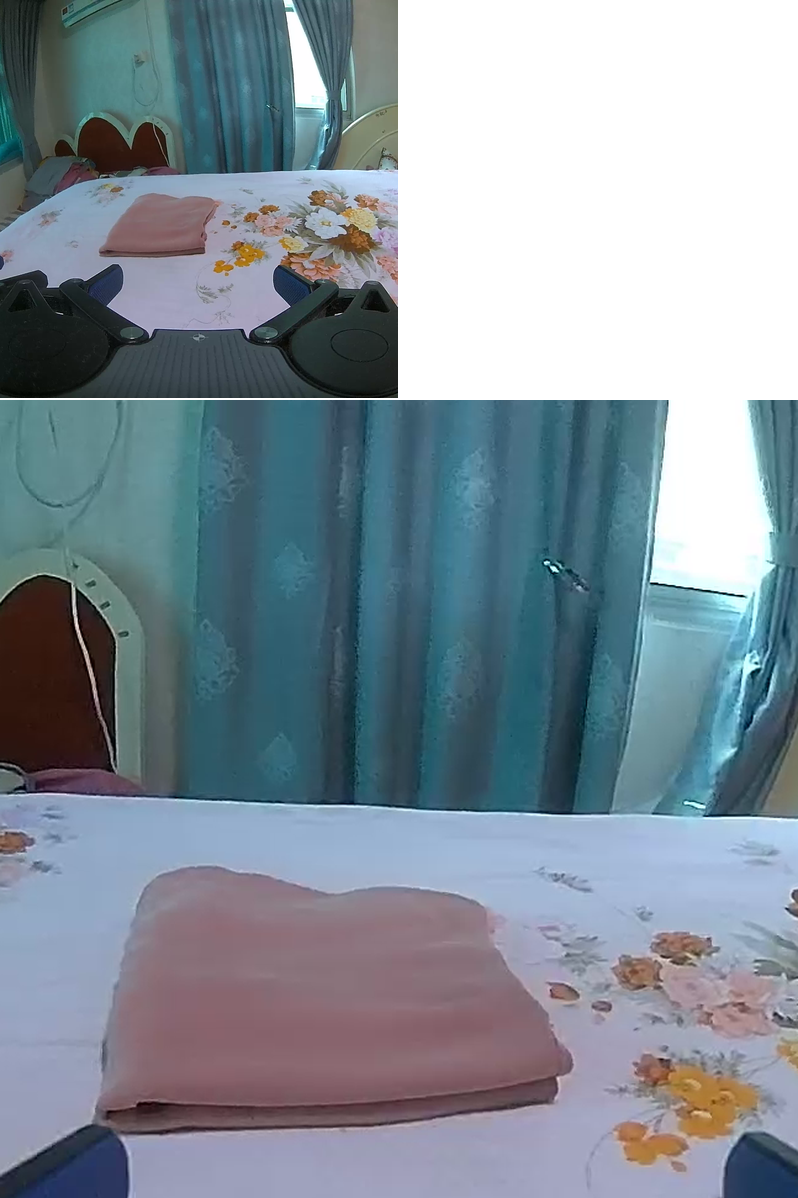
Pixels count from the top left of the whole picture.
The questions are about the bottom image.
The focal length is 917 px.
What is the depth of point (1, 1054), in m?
0.471
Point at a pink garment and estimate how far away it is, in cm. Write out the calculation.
Pixel: (320, 1003)
Opposite edges: (111, 1001), (527, 989)
Apparent span = sqrt((527 - 111)^2 + (1001 - 989)^2) = 416 px
Real span ≈ 23.1 cm
Depth = focal length * real span / apparent span = 917 * 23.1 / 416 = 50.9 cm
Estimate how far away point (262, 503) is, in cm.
151.6
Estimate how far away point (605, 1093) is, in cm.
47.9
